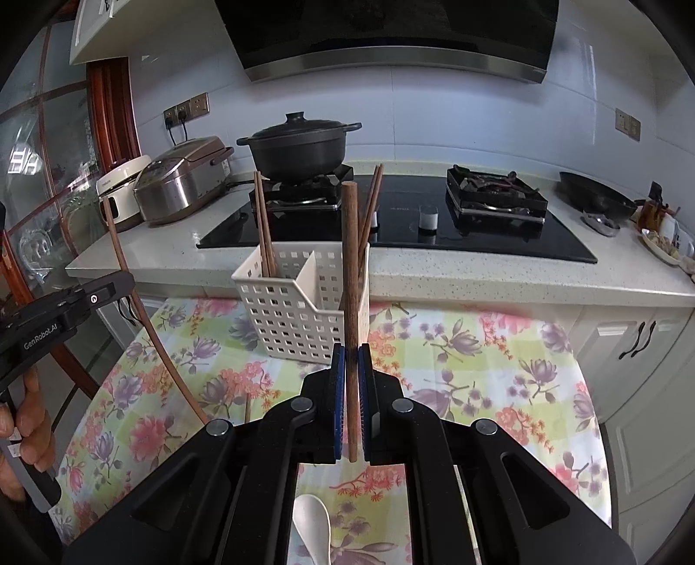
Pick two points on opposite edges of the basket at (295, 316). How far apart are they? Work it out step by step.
Actual size ≈ 16.1 cm
Edge pixels: (286, 242), (290, 359)
Size in the image = √((290 - 286)² + (359 - 242)²) = 117 px
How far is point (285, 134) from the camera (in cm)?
46.6
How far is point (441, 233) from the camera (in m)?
0.43
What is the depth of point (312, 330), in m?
0.32
